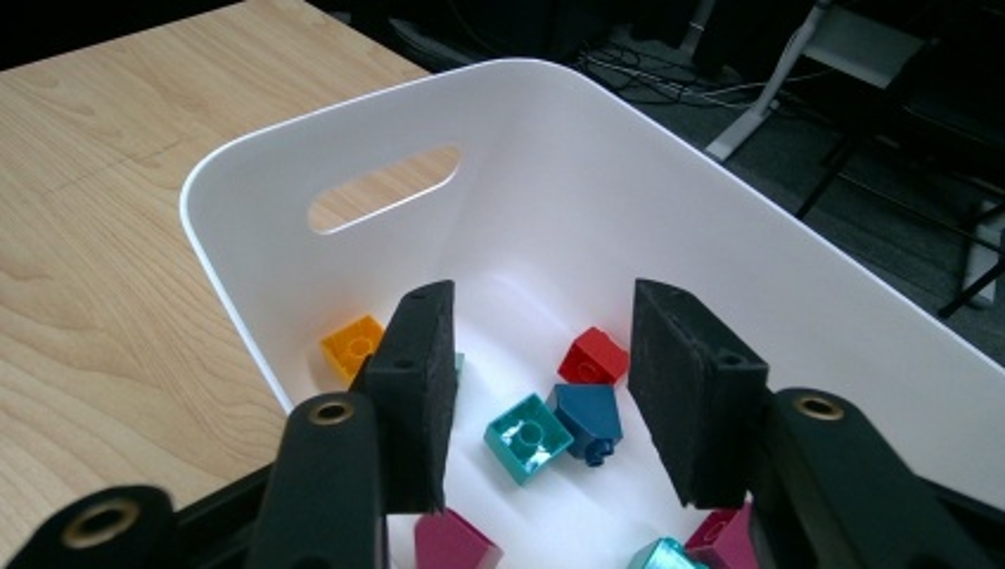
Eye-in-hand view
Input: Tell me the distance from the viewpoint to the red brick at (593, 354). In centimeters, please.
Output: 27.4 centimeters
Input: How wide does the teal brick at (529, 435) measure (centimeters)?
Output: 3.5 centimeters
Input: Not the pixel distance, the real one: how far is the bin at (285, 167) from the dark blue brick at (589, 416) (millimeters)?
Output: 176 millimeters
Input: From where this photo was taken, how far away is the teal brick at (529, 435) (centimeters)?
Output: 25.6 centimeters
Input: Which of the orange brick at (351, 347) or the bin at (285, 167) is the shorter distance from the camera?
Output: The bin
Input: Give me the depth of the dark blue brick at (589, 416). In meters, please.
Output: 0.253 meters
